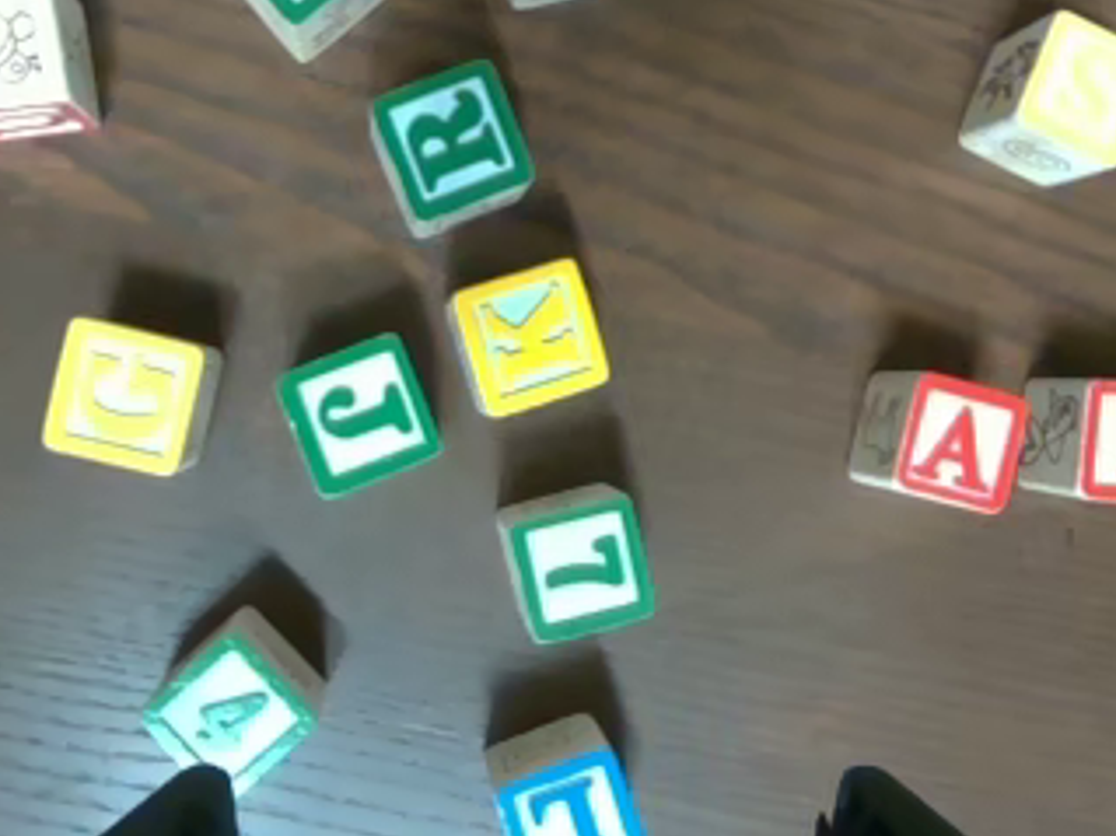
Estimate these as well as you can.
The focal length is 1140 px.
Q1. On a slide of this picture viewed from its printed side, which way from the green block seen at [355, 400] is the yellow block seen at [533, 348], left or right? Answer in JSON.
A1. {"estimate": "right"}

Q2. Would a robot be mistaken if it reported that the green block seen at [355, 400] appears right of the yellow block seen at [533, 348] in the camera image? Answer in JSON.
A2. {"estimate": "yes"}

